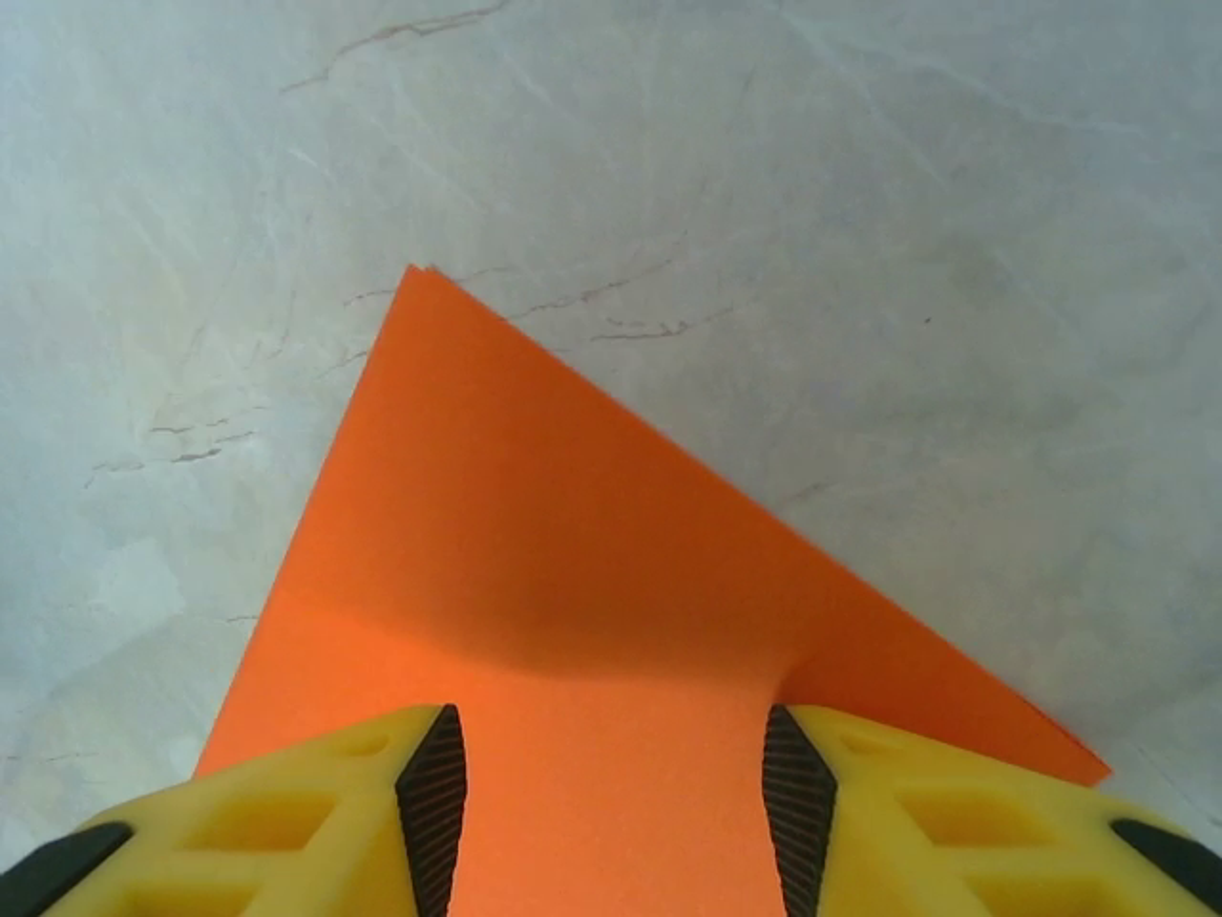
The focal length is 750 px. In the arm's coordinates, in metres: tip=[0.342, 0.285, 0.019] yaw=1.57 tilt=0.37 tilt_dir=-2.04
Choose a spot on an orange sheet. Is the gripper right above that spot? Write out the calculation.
Orange sheet: at (506, 553)
Where the gripper would land: (631, 710)
Offset right in the image ≈ -0.017 m
Offset up in the image ≈ 0.021 m
Image right, in the arm's axes = (cos(yaw), sin(yaw)) = (cos(1.57), sin(1.57)) = (0.001, 1.000)
Image up, in the arm's axes = (-sin(yaw), cos(yaw)) = (-1.000, 0.001)
Move = offset right × image right + offset up × image up = -0.017 × (0.001, 1.000) + 0.021 × (-1.000, 0.001) = (-0.021, -0.017) m
New position = tip + move = (0.342, 0.285) + (-0.021, -0.017) = (0.321, 0.268) m
Length of the move = √((-0.021)² + (-0.017)²) = 0.027 m
Lined up (within 0.02 m)? 0.027 ≥ 0.02, so no
